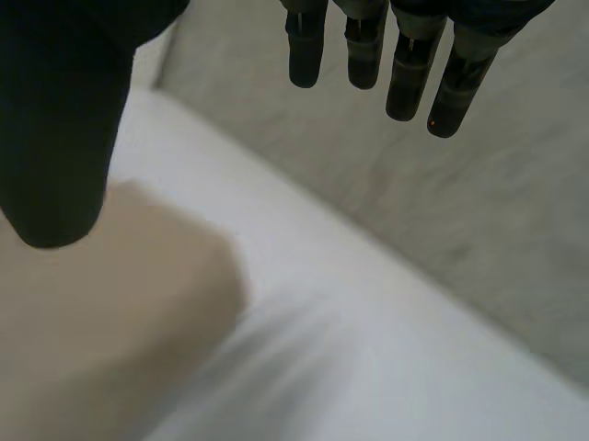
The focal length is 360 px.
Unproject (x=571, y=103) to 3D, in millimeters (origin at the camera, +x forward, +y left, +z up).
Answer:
(489, -383, 156)

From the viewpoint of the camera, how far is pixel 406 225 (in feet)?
2.057

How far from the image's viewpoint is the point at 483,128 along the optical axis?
548mm

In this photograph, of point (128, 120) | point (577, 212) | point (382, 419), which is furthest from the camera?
point (128, 120)

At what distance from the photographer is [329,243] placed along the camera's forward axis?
0.600 m

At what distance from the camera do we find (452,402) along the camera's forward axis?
15.84 inches

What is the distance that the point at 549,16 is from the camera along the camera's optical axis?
490mm

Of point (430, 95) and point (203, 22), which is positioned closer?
point (430, 95)

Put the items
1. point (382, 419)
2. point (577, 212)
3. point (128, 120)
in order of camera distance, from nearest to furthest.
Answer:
1. point (382, 419)
2. point (577, 212)
3. point (128, 120)

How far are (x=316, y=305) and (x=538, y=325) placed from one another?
35.5 centimetres

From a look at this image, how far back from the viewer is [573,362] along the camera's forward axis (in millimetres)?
526

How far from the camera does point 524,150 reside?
524 mm

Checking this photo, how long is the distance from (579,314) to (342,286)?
1.120ft

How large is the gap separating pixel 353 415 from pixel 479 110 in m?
0.465

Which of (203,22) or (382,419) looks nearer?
(382,419)

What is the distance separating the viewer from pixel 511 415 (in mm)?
421

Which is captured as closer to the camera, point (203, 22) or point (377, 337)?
point (377, 337)

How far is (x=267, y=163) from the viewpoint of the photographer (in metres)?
0.753

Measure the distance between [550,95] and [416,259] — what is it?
310mm

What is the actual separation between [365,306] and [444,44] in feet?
1.374

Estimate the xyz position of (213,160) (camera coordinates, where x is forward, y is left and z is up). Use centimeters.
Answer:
(67.8, 14.6, 10.7)

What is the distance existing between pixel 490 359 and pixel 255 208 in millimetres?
410

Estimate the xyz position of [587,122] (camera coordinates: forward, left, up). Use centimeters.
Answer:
(48.3, -39.9, 12.8)
